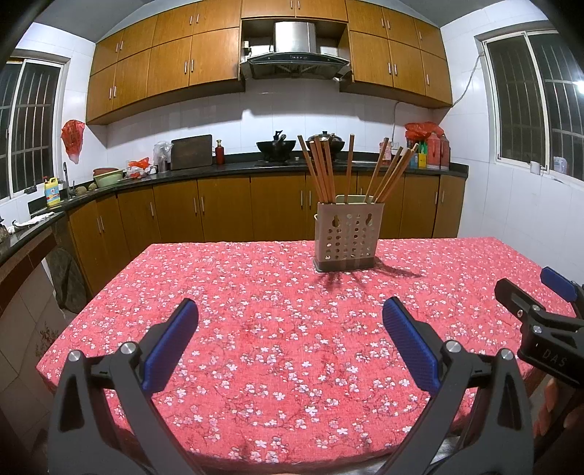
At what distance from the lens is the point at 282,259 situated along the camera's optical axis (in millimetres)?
500

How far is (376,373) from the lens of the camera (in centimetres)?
21.9

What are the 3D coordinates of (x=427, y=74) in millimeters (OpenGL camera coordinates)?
(1268, 1529, -1376)

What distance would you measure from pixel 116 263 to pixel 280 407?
1798mm

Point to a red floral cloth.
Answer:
(256,347)

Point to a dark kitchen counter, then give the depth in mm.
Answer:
(226,170), 1431 mm

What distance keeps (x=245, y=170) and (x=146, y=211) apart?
83.5 centimetres

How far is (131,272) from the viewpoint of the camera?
1.405 ft

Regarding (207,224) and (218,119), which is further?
(218,119)

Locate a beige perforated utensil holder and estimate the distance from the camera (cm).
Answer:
(347,236), 43.0 cm

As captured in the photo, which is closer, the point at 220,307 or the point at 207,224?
the point at 220,307

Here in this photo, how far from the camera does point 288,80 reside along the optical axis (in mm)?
1698

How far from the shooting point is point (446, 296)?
13.33 inches

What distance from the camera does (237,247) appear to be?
55.9cm

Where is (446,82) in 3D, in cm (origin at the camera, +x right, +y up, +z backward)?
(152.6, 153.5, -139.6)

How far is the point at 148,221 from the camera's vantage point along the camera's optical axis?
1490mm

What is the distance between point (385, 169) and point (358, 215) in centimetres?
134.3

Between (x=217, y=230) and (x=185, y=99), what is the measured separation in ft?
4.343

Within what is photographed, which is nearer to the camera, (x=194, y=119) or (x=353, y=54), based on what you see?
(x=353, y=54)

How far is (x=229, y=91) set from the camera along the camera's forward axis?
1.640m
